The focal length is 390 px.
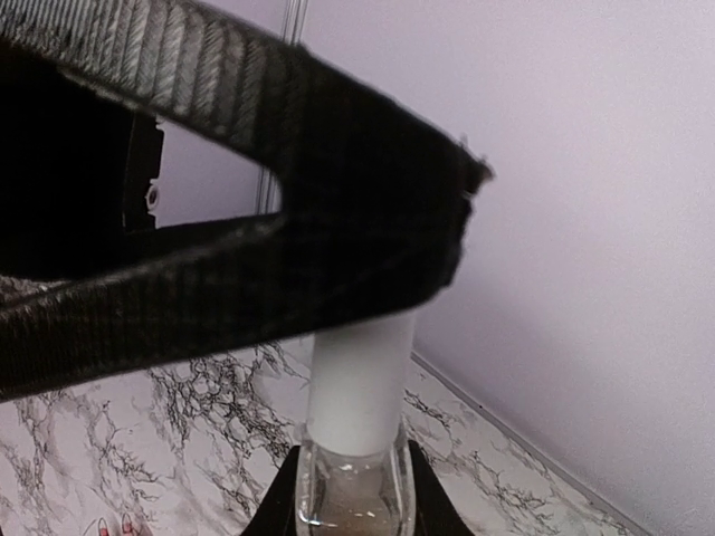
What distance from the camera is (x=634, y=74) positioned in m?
0.34

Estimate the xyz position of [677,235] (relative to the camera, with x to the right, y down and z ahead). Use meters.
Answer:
(0.412, -0.037, 0.357)

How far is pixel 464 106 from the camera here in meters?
0.53

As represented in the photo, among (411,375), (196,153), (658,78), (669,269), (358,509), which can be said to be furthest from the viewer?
(196,153)

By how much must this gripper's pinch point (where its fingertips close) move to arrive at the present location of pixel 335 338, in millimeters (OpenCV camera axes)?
(-3, -40, -34)

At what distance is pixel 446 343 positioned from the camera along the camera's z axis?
26.03 inches

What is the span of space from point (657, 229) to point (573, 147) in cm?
15.5

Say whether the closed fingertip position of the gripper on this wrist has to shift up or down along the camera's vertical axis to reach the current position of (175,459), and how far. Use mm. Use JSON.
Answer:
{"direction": "down", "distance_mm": 204}

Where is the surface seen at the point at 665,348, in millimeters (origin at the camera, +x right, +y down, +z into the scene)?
(432, 115, 391)

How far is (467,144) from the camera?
1.785 feet

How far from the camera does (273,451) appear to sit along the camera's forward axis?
47.7 centimetres

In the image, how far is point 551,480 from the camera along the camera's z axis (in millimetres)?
499

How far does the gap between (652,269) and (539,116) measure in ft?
0.84

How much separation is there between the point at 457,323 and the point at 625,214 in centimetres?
33.0

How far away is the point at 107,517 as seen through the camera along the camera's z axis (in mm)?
330

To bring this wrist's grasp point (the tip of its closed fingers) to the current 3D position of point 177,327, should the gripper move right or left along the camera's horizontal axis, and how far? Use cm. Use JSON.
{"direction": "left", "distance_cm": 1.7}

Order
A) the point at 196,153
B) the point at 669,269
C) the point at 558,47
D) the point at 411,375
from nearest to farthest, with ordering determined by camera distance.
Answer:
the point at 669,269, the point at 558,47, the point at 411,375, the point at 196,153

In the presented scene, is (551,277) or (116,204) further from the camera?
(551,277)

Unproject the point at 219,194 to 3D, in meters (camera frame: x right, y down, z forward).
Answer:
(-0.281, -0.153, 0.806)

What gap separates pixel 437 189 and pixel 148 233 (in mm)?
68

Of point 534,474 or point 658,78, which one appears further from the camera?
point 534,474

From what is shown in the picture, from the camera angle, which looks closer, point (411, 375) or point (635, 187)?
point (635, 187)

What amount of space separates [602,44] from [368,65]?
15.76 inches

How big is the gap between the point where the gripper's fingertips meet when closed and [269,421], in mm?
472

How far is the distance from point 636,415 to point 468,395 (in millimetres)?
297

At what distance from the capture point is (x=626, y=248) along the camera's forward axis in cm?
41.3

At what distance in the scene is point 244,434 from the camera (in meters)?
0.49
